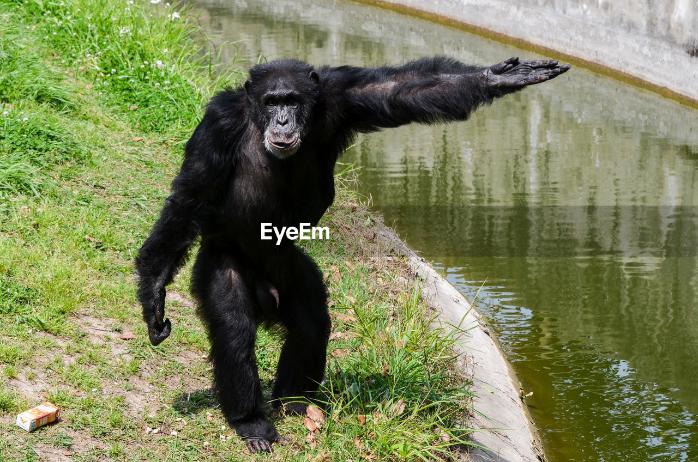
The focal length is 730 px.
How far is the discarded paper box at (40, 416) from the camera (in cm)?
449.6
